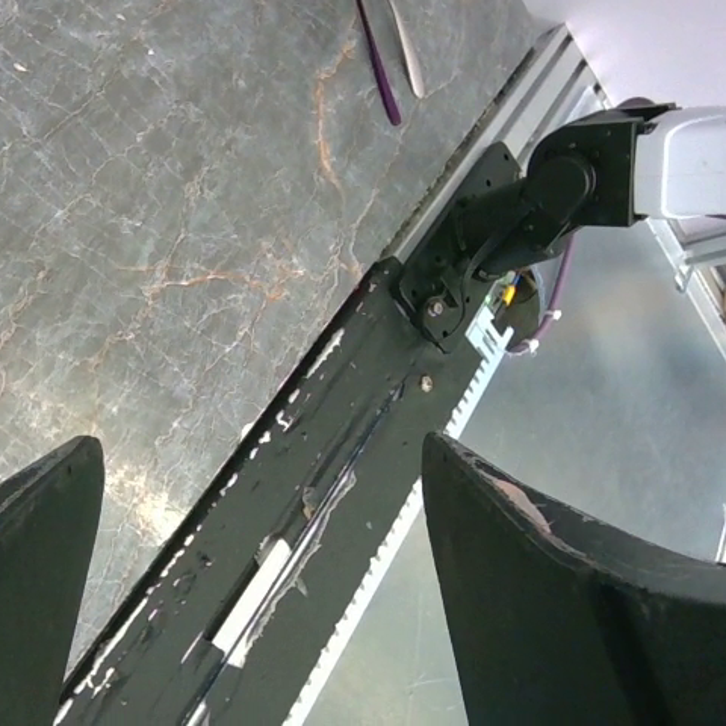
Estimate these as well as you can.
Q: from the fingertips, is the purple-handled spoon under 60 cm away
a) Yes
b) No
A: a) Yes
